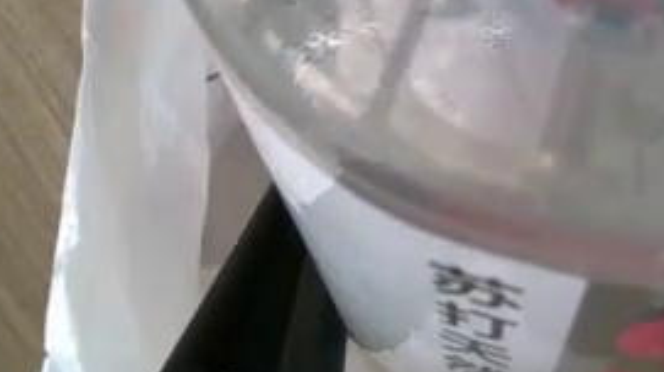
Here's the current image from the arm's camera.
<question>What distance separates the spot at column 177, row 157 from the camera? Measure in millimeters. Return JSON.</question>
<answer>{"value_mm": 234}</answer>
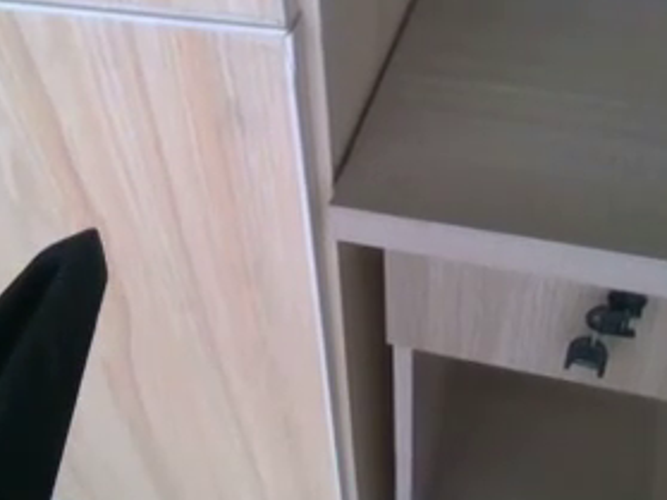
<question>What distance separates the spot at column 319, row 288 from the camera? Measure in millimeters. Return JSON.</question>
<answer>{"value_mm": 507}</answer>
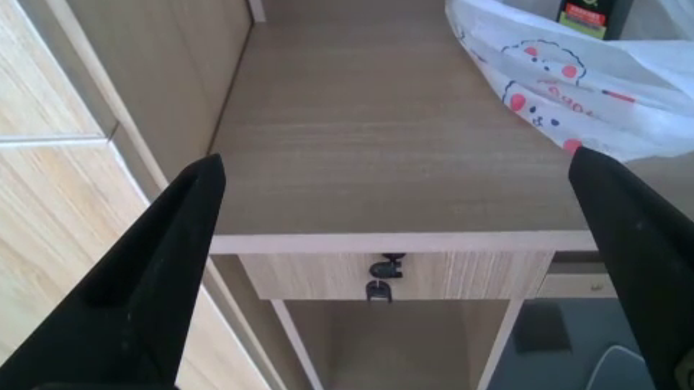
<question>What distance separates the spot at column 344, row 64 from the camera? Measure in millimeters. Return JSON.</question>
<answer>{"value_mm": 520}</answer>
